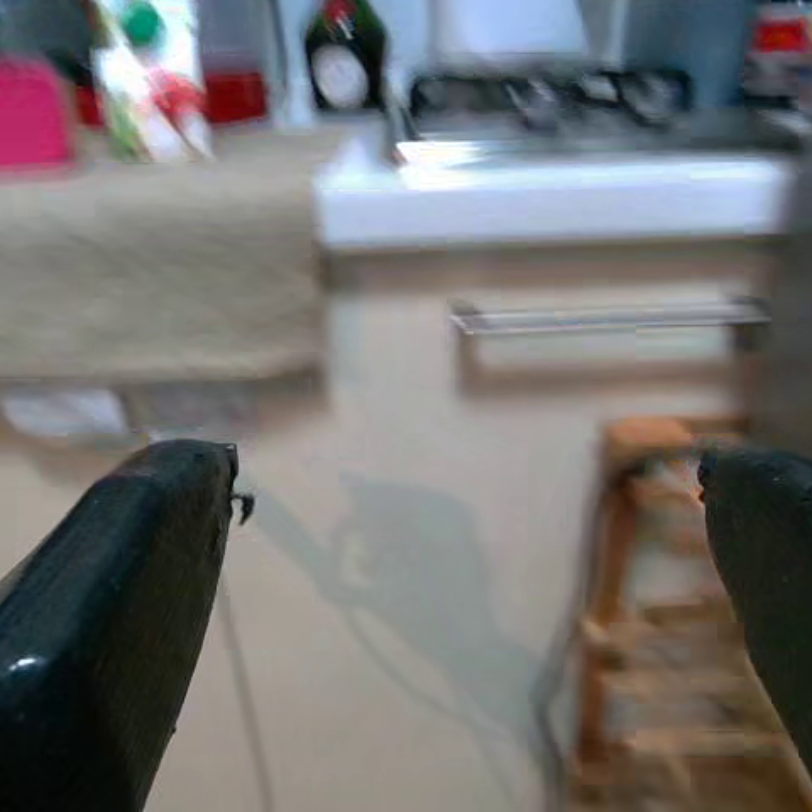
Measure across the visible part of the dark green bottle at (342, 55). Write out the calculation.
Real size ≈ 8.9 cm
Edges: (307, 55), (386, 55)
Apparent size = 386 - 307 = 79 px
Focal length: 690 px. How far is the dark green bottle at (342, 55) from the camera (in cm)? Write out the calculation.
Depth = focal length · real size / apparent size = 690 · 8.9 / 79 = 77.7 cm
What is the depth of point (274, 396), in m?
0.456
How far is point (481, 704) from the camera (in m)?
0.609
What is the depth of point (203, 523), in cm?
8.6
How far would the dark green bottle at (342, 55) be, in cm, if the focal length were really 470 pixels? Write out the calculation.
Depth = focal length · real size / apparent size = 470 · 8.9 / 79 = 52.9 cm
